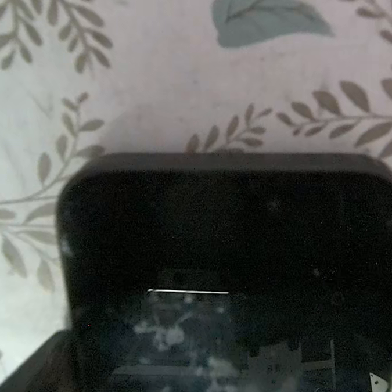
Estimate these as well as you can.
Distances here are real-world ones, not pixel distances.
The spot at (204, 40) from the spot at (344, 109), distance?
About 3.1 cm.

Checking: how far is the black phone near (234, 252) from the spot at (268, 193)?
About 1.4 cm.

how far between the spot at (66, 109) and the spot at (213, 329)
About 5.3 cm.

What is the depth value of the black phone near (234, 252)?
About 8.1 cm.

